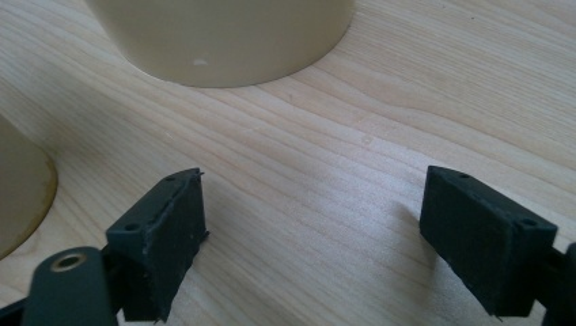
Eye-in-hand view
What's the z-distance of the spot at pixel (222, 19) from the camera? 0.104 m from the camera.
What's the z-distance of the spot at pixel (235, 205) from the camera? 0.107 m from the camera.
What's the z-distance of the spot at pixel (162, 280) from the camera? 0.063 m from the camera.
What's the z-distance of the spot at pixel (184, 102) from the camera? 0.131 m from the camera.
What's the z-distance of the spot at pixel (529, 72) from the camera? 0.139 m from the camera.
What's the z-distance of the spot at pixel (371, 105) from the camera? 0.129 m from the camera.
